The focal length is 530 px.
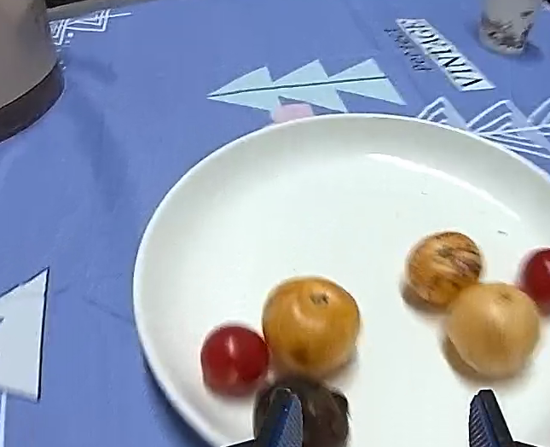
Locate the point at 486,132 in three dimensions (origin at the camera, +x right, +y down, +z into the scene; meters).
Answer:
(0.168, -0.076, 0.396)

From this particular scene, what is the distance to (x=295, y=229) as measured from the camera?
31.0 centimetres

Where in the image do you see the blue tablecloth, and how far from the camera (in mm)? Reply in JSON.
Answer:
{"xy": [86, 203], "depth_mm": 351}

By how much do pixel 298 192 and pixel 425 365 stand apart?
0.453 feet

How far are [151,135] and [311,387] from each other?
0.875 feet

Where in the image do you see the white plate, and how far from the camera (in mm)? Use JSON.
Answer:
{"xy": [385, 169], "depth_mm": 341}

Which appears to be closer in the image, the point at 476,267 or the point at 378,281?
the point at 476,267

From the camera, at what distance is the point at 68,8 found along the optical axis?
127.2 centimetres

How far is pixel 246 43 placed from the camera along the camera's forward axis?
0.523 m

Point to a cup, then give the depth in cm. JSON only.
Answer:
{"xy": [512, 11], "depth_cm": 47.3}

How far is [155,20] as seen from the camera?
572 millimetres

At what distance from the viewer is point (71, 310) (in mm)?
285

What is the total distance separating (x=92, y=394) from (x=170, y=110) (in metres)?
0.258

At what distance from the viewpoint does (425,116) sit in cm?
41.2

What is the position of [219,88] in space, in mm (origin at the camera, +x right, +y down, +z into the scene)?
(-52, -119, 454)

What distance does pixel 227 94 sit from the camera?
1.468ft

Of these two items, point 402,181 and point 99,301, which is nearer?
point 99,301

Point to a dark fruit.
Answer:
[312,416]

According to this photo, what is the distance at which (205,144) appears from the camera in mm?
392

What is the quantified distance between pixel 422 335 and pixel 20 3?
406mm
